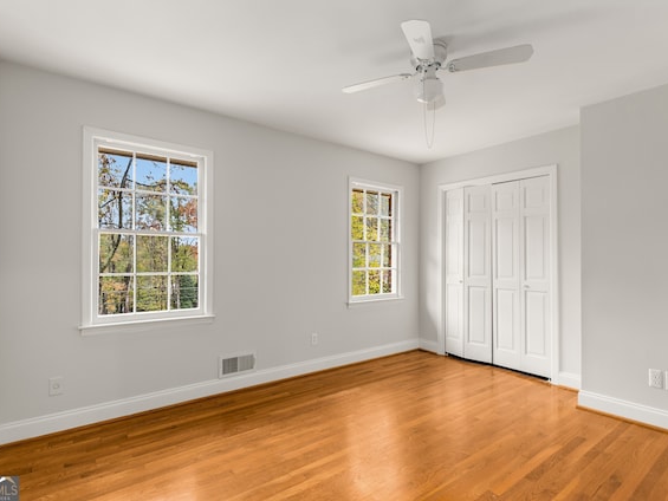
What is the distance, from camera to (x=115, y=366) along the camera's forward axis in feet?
10.2

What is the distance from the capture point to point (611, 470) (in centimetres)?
249

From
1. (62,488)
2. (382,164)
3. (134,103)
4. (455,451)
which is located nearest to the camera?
(62,488)

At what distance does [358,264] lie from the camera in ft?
16.8

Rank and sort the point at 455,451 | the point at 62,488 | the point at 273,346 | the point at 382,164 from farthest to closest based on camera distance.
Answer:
the point at 382,164
the point at 273,346
the point at 455,451
the point at 62,488

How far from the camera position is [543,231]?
4.37 metres

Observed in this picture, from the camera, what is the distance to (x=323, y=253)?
460cm

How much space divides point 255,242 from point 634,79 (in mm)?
3485

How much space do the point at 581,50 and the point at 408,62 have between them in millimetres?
1112

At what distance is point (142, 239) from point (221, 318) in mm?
1032

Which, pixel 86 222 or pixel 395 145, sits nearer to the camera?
pixel 86 222

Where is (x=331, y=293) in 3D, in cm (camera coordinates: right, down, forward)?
(-3, 52, 467)

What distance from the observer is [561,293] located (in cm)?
419

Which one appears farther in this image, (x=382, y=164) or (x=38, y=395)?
(x=382, y=164)

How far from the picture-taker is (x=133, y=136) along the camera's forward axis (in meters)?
3.22

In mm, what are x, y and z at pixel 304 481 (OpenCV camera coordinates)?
(-178, 1376, 2304)

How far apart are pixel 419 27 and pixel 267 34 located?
99 centimetres

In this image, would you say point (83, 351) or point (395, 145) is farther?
point (395, 145)

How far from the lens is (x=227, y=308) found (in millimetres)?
3771

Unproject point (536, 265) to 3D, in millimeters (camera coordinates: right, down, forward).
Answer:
(2263, 166, 4421)

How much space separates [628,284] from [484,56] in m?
2.39

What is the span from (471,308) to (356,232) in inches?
70.2

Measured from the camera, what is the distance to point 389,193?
548 cm
